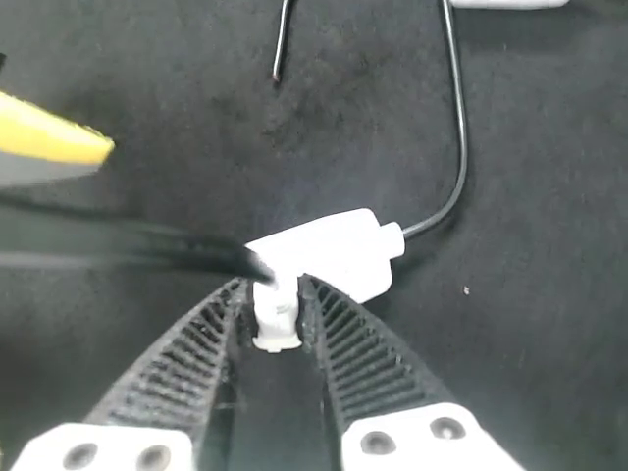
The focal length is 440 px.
The white block at pixel (328, 253) is at a depth of 154 millimeters.
The surface at (308, 146) lies at roughly 182 millimeters from the camera.
Measured from the camera, the surface at (601, 105) is 178 millimeters away.
The surface at (114, 282) has a depth from the camera of 177 millimeters.
